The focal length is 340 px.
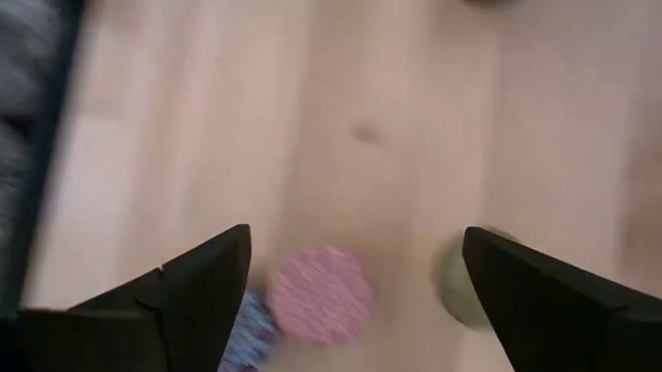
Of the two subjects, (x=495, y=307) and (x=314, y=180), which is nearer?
(x=495, y=307)

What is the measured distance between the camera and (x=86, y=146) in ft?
0.858

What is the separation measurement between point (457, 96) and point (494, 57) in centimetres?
4.0

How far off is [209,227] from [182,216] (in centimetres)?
2.3

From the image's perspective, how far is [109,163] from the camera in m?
0.259

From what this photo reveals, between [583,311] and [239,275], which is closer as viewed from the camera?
[583,311]

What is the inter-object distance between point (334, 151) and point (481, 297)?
0.164 meters

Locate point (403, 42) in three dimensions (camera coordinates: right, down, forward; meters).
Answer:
(0.056, -0.106, 0.249)

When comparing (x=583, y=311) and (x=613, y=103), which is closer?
(x=583, y=311)

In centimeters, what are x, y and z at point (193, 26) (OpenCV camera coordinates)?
(-10.6, -12.5, 26.4)

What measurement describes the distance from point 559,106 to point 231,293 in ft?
0.830

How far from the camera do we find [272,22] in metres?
0.259

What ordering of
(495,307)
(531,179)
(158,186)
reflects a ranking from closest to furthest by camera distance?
(495,307) → (531,179) → (158,186)

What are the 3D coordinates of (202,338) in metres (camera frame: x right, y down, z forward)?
(-0.028, 0.034, 0.075)

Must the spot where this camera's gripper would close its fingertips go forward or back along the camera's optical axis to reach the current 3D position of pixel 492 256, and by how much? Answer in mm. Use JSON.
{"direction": "back", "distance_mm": 19}

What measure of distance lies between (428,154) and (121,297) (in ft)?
0.700

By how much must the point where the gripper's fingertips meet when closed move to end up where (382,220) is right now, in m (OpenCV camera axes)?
(0.027, 0.006, 0.129)

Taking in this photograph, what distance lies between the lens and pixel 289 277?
0.203 meters

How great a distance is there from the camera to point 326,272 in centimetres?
20.0

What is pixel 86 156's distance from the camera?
0.856ft

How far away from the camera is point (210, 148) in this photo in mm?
253

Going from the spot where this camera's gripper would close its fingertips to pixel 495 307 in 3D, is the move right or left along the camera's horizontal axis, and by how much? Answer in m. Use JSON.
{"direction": "right", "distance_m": 0.034}

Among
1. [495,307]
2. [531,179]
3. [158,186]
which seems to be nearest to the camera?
[495,307]

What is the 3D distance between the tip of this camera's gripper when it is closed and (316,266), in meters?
0.099

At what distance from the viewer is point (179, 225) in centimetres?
24.9

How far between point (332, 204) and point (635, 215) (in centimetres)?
20.5

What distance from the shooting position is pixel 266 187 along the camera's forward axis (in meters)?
0.247
